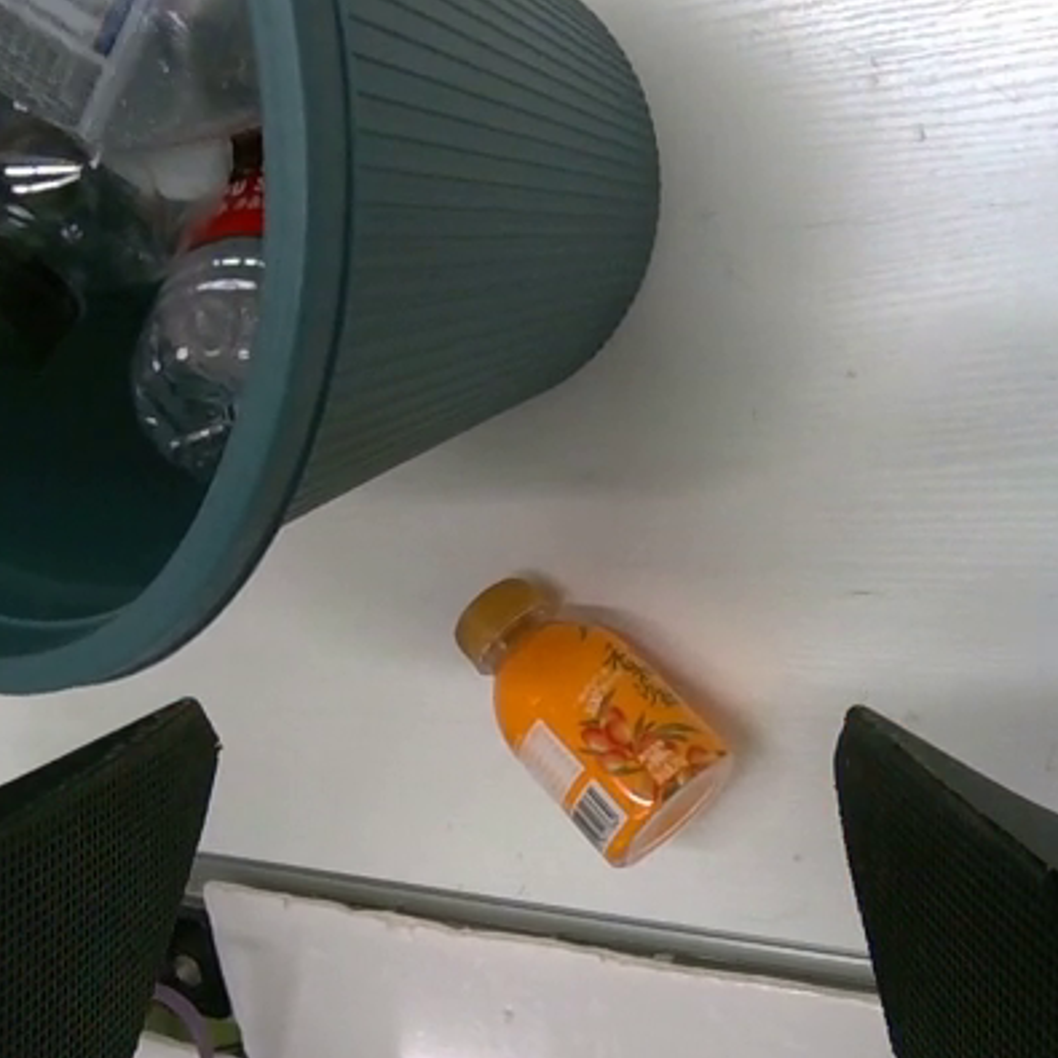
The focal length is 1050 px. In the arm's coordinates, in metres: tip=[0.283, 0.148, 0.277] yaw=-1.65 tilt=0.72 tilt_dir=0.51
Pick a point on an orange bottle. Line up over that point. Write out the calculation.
Orange bottle: pixel (585, 711)
Where the gripper would land: (870, 451)
Error right in the picture ≈ -0.083 m
Error up in the picture ≈ -0.094 m
Picture right, in the arm's axes = (cos(yaw), sin(yaw)) = (cos(-1.65), sin(-1.65)) = (-0.079, -0.997)
Picture up, in the arm's axes = (-sin(yaw), cos(yaw)) = (0.997, -0.079)
Move = error right × picture right + error up × picture up = -0.083 × (-0.079, -0.997) + (-0.094) × (0.997, -0.079) = (-0.087, 0.090) m
New position = tip + move = (0.283, 0.148) + (-0.087, 0.090) = (0.196, 0.238) m
Length of the move = √((-0.087)² + 0.090²) = 0.125 m
Lined up to begin with (within 0.02 m)? 0.125 ≥ 0.02, so no
